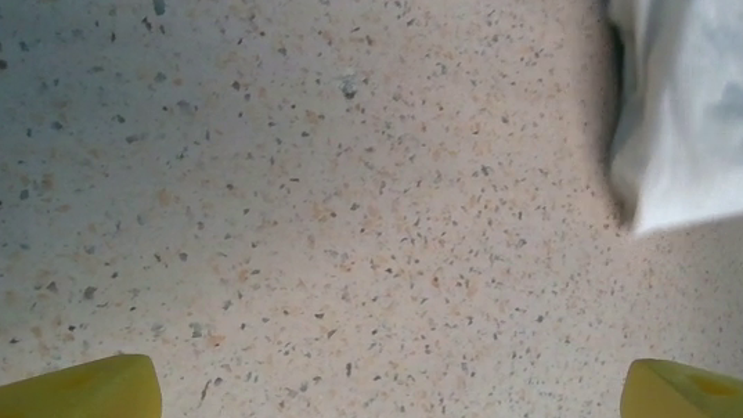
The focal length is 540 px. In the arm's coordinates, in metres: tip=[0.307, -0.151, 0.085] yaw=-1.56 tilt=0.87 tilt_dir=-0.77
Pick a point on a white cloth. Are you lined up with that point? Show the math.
White cloth: pixel (718, 0)
Spot straight below the gripper: (221, 329)
Offset right in the image ≈ 0.208 m
Offset up in the image ≈ 0.136 m
Image right, in the arm's axes = (cos(yaw), sin(yaw)) = (cos(-1.56), sin(-1.56)) = (0.011, -1.000)
Image up, in the arm's axes = (-sin(yaw), cos(yaw)) = (1.000, 0.011)
Move = offset right × image right + offset up × image up = 0.208 × (0.011, -1.000) + 0.136 × (1.000, 0.011) = (0.138, -0.207) m
Target = tip + move = (0.307, -0.151) + (0.138, -0.207) = (0.445, -0.358) m
Distance to move = √(0.138² + (-0.207)²) = 0.249 m
Lined up (within 0.02 m)? 0.249 ≥ 0.02, so no
